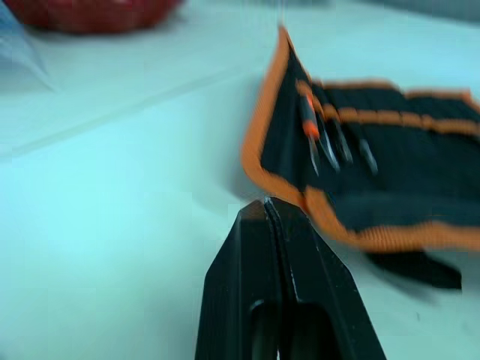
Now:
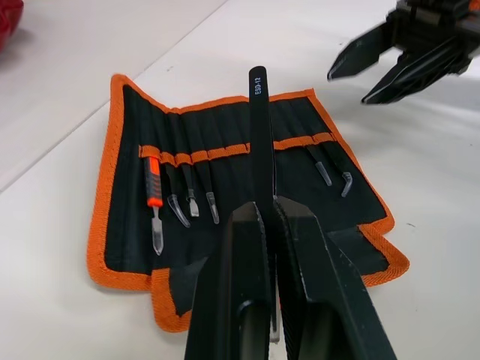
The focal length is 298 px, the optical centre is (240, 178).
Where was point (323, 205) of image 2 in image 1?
out of view
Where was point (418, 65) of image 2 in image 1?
out of view
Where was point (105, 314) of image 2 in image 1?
hidden
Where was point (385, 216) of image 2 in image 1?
out of view
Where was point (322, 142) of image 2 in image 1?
out of view
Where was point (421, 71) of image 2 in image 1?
out of view
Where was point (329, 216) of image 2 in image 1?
out of view
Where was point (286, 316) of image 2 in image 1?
on the gripper
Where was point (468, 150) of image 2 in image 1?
out of view
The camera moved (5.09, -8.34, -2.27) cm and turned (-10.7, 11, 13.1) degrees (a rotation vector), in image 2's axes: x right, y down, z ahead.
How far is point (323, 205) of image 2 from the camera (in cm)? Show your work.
Match in image 1: out of view, so can't triangulate
Depth ≈ 21.6 cm
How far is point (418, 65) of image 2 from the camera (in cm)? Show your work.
Match in image 1: out of view, so can't triangulate
Depth ≈ 21.5 cm
